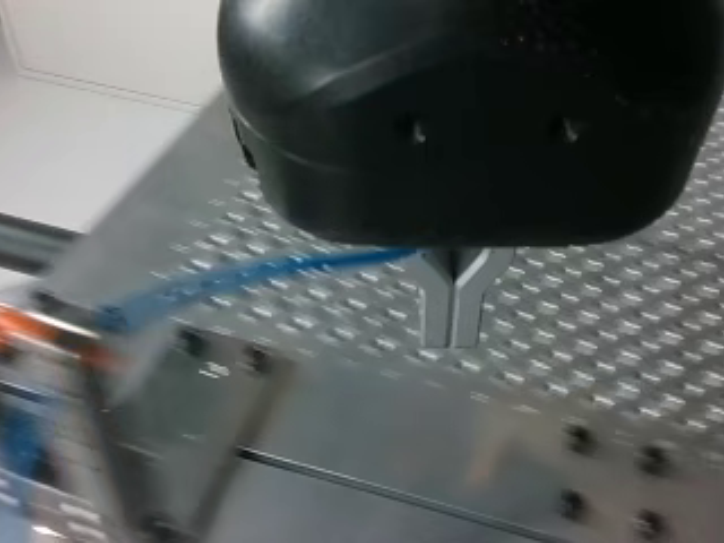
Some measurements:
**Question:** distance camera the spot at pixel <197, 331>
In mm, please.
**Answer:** 307 mm

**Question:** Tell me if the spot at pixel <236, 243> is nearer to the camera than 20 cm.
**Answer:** no

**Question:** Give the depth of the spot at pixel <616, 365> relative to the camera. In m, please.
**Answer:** 0.31 m

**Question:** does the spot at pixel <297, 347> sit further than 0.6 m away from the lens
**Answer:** no

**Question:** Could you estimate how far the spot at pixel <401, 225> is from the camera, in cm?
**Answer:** 9 cm

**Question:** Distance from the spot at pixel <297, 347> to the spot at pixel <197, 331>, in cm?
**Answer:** 4 cm

